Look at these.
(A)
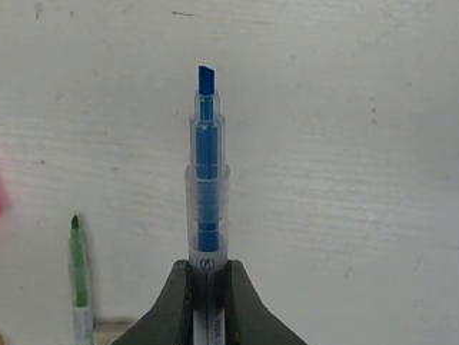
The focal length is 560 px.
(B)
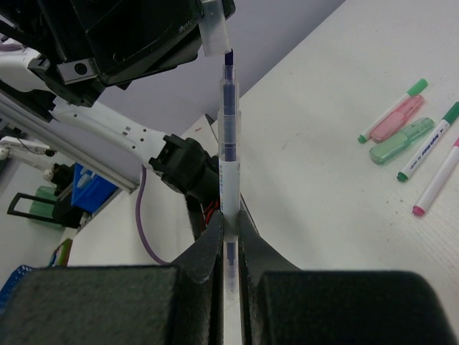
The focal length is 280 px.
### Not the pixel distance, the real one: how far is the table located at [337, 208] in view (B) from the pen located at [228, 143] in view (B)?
About 314 millimeters apart.

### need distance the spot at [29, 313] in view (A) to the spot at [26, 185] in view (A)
Around 68 millimeters, point to point.

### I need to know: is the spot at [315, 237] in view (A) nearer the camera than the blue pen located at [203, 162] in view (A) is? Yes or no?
No

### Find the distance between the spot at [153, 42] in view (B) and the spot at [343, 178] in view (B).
Somewhere around 356 millimeters.

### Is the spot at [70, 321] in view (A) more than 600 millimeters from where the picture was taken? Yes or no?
No

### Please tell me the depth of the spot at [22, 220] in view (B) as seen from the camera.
Maybe 2466 millimeters.

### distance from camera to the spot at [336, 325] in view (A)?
Approximately 286 millimeters.

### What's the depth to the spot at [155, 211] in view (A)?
It's about 269 millimeters away.

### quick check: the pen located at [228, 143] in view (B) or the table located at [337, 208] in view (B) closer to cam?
That's the pen.

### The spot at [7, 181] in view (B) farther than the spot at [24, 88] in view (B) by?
Depth difference is 2111 millimeters.

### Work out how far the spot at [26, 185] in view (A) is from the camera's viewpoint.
Around 265 millimeters.

